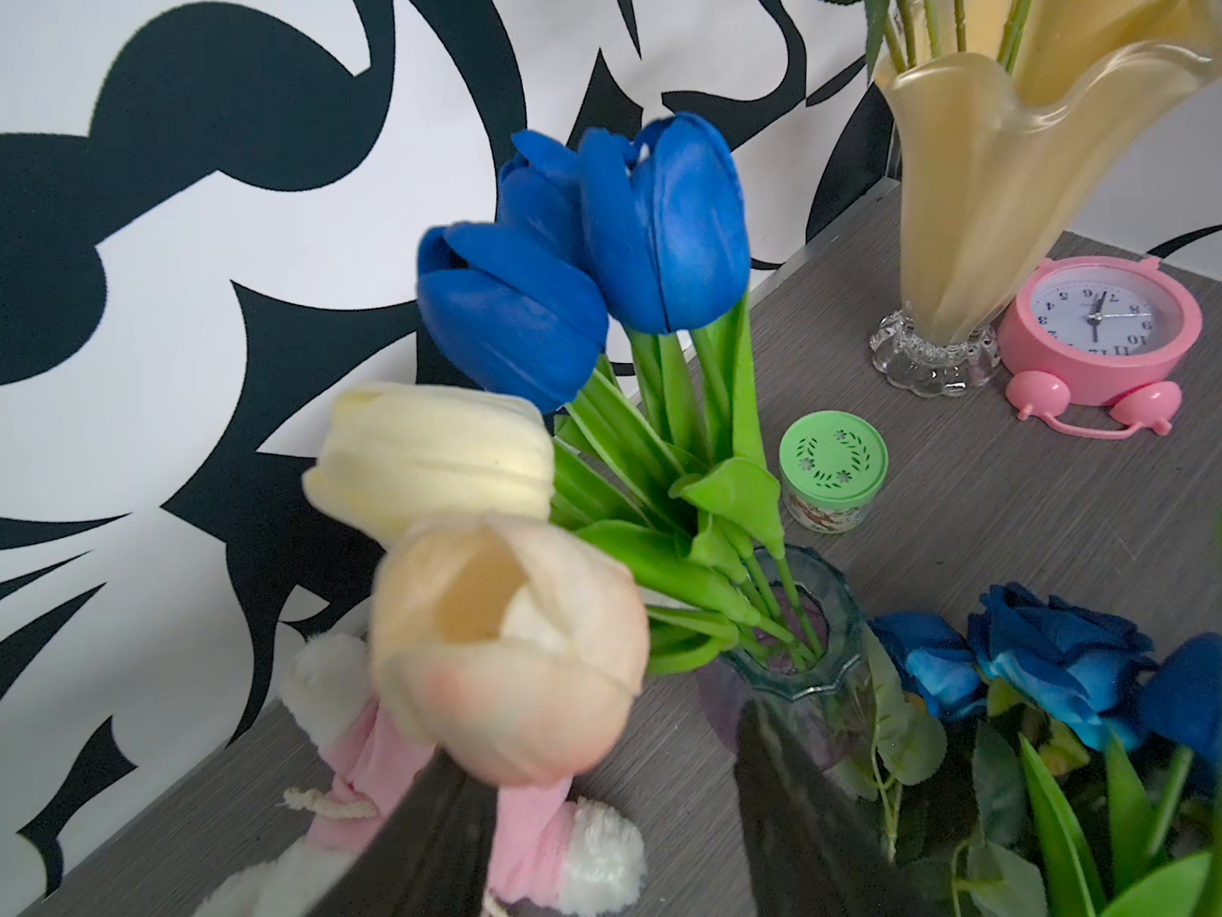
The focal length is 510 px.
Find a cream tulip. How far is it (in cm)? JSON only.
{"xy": [425, 450], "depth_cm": 8.7}
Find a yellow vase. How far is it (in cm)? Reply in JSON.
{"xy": [1010, 144], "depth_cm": 24.4}
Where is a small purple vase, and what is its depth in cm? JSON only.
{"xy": [832, 609], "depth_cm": 20.7}
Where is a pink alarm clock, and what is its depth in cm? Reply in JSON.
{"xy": [1102, 322], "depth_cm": 37.4}
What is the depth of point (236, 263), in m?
0.260
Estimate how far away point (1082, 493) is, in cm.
34.2
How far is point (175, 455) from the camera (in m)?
0.288
